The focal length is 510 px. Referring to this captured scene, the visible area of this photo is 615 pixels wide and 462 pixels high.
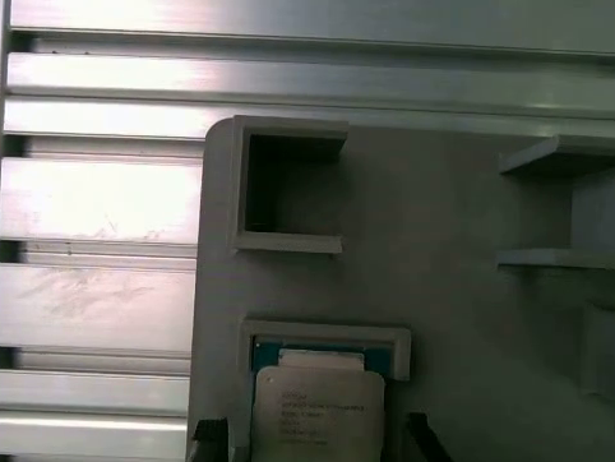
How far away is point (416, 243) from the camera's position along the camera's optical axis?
184 millimetres

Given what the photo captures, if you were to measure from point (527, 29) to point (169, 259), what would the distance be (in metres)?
0.161

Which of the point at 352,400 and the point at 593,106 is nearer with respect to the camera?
the point at 352,400

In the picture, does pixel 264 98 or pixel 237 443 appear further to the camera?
pixel 264 98

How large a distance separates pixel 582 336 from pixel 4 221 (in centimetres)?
21.7

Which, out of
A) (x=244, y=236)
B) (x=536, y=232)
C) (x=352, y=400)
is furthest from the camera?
(x=536, y=232)

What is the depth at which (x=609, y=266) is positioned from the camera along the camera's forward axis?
5.77 inches

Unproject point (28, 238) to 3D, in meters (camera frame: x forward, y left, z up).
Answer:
(0.185, 0.105, -0.003)

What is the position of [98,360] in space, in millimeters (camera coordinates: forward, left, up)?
(185, 78, -48)

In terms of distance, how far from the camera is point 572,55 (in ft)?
0.647

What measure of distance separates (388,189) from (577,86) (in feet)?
0.279

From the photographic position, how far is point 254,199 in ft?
0.562

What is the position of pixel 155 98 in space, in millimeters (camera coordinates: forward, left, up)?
(190, 58, 50)

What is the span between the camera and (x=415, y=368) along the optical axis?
0.182 m

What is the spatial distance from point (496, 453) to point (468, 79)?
0.138m

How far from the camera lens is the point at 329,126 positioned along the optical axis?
0.151 metres

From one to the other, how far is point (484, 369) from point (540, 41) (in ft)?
0.411

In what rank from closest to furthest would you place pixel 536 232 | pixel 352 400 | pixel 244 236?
1. pixel 244 236
2. pixel 352 400
3. pixel 536 232

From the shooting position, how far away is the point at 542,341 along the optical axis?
18.5 cm

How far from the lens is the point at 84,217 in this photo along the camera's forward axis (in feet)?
0.609

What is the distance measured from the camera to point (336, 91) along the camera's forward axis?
193mm

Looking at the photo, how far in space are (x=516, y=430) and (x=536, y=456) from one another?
0.012 m

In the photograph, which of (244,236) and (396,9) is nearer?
(244,236)
